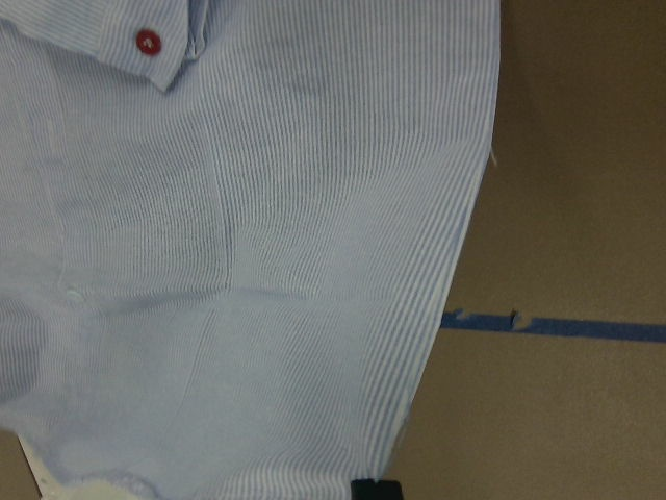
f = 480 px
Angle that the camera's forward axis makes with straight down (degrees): 26
